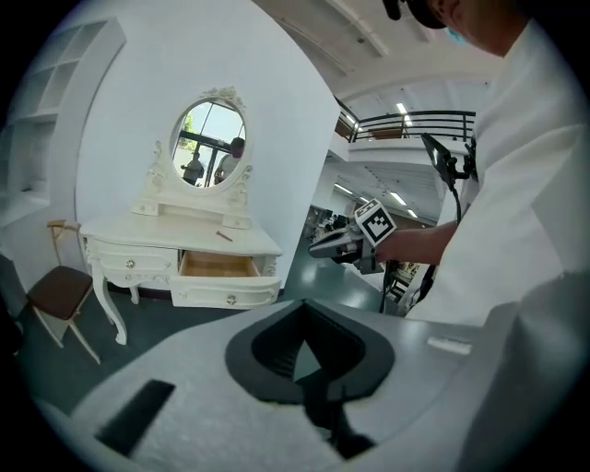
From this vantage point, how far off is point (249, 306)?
About 49cm.

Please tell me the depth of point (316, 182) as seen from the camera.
Around 124cm.

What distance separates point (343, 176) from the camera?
Close to 438cm.

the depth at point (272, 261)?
Estimated at 76cm.

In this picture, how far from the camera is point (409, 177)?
Close to 257cm.

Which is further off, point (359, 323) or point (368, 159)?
The farther one is point (368, 159).

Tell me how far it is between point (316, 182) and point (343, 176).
My estimate is 377cm.

